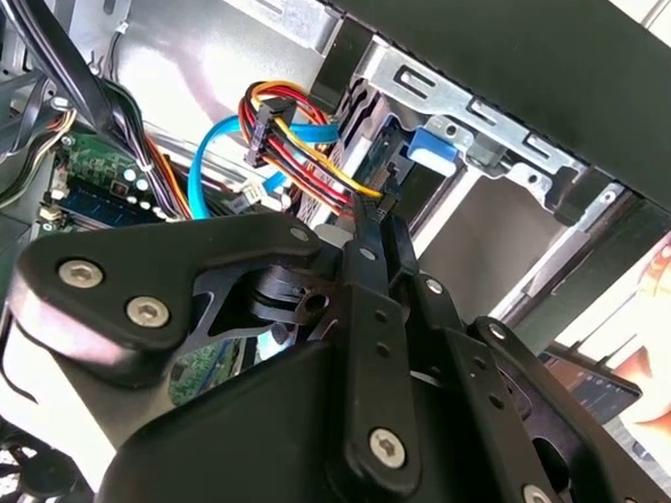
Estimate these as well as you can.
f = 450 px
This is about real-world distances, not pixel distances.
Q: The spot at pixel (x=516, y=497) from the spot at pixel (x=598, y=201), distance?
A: About 122 mm.
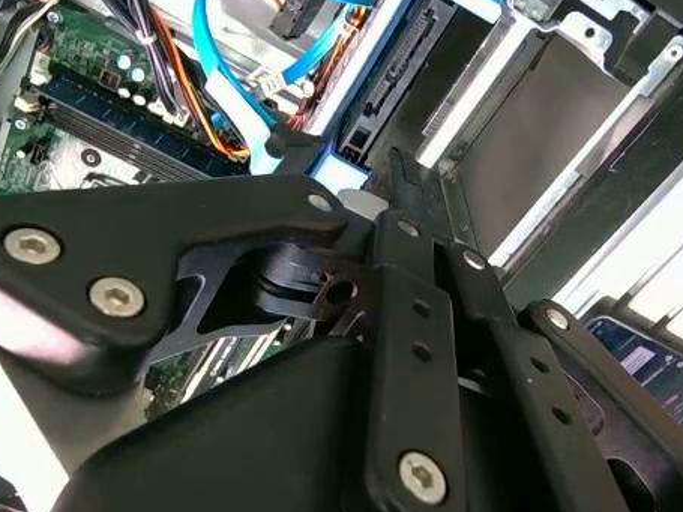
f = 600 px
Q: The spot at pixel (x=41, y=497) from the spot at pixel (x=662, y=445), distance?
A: About 89 mm.
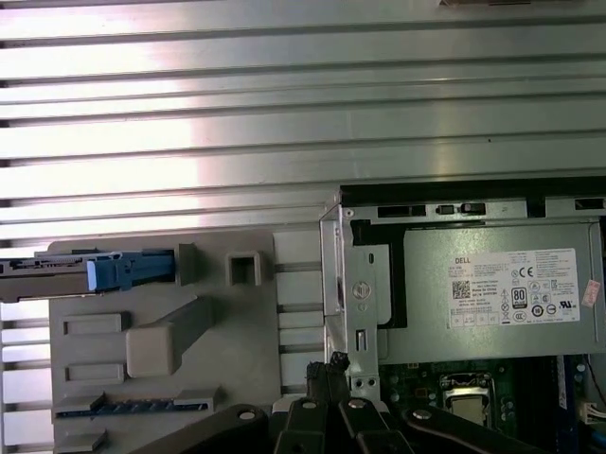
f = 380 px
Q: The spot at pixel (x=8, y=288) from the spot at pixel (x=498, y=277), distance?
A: About 281 mm.
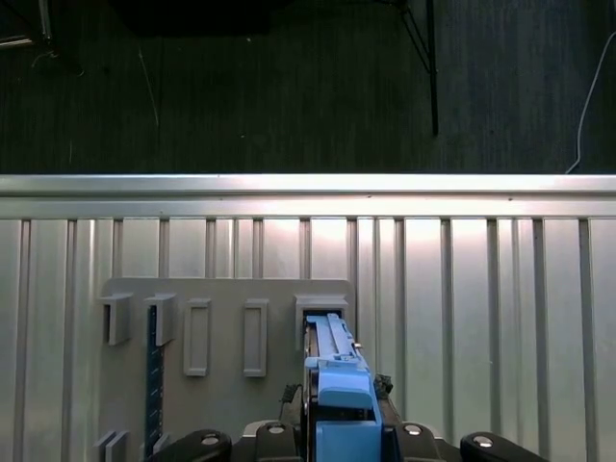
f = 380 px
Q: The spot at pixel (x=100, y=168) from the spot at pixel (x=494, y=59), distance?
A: About 1231 mm.
